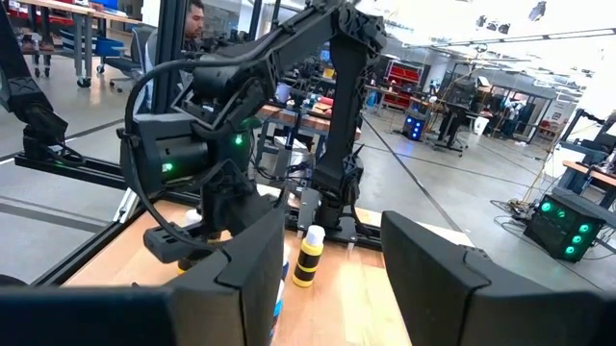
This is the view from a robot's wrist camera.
Depth-wise, pixel (607, 173) or the yellow bottle at (308, 254): which comes first? -> the yellow bottle at (308, 254)
Depth-wise, pixel (554, 220) or pixel (536, 33): which comes first? -> pixel (554, 220)
Depth-wise, pixel (180, 204) or pixel (81, 147): which comes first? -> pixel (180, 204)
Depth-wise, pixel (503, 158) or pixel (105, 56): which comes first? -> pixel (105, 56)
The yellow bottle at (308, 254) and pixel (81, 147): distance? -> 2.86 m
Kindly provide the distance between pixel (503, 158) and pixel (180, 204). -> 6.37 m
